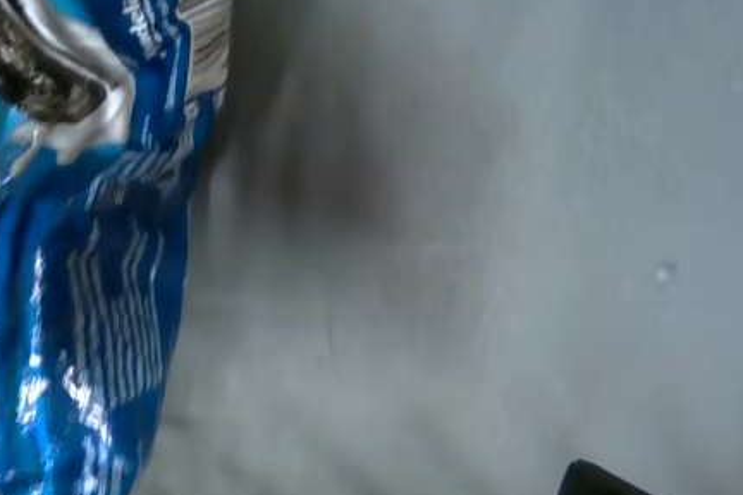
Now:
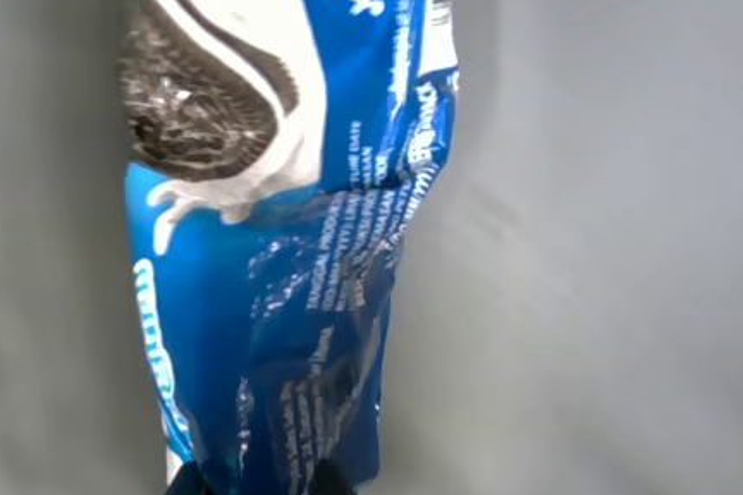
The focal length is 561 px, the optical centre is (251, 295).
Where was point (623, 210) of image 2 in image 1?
[702, 309]
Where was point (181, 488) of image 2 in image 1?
on the gripper
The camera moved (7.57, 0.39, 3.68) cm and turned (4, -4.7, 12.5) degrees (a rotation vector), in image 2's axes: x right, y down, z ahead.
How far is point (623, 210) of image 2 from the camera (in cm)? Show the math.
Same point in image 1: (702, 309)
Lens distortion: small
Without the rotation = (702, 309) rotated by (-4, 4.7, -12.5) degrees = (778, 240)
Shift in x = 778 - 623 = 155 px
Pixels from centre = 778 - 251 = 527 px
Depth = (focal length · move right - pixels from centre · move ahead) / shift = (561 · 7.57 - 527 · 3.68) / 155 = (4246.77 - 1939.36) / 155 = 2307.41 / 155 = 14.9 cm
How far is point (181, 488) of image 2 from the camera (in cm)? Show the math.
Same point in image 1: it moves with the camera, so can't triangulate
Estimated depth ≈ 8.2 cm
